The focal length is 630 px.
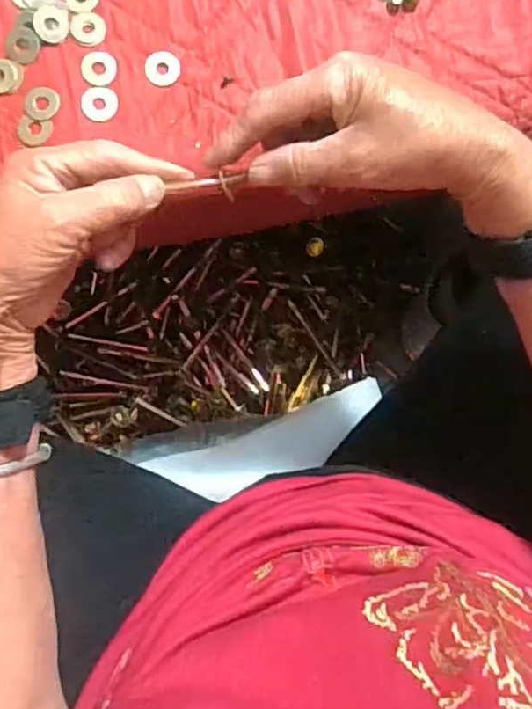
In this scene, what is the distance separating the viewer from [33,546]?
1.091 feet

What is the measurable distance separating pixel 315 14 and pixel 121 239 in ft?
0.680

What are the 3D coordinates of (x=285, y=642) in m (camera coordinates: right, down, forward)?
(0.009, 0.128, 0.312)

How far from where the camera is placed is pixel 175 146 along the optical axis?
0.377 metres

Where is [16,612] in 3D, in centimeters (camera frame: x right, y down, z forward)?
(-11.7, 11.8, 31.5)

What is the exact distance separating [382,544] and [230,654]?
0.323 feet

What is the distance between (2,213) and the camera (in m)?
0.285

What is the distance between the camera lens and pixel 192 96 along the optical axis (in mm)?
380

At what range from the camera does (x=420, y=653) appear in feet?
0.918

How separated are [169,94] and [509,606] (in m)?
0.332

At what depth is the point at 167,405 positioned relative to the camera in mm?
647

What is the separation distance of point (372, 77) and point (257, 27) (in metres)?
0.148

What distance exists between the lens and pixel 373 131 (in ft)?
0.916

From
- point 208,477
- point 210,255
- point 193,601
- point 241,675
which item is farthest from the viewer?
point 210,255

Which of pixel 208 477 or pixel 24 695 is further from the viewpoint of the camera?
pixel 208 477

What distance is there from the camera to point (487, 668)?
0.863 feet

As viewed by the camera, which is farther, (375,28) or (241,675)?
(375,28)

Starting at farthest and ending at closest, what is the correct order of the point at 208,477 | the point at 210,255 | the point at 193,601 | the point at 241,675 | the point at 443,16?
1. the point at 210,255
2. the point at 208,477
3. the point at 443,16
4. the point at 193,601
5. the point at 241,675

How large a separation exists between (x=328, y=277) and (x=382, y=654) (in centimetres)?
49.0

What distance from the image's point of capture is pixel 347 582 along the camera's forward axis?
0.361 meters

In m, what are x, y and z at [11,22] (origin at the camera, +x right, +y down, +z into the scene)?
(-0.158, -0.206, 0.358)

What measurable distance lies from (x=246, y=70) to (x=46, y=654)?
34.5cm

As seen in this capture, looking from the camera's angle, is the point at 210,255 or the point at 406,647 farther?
the point at 210,255
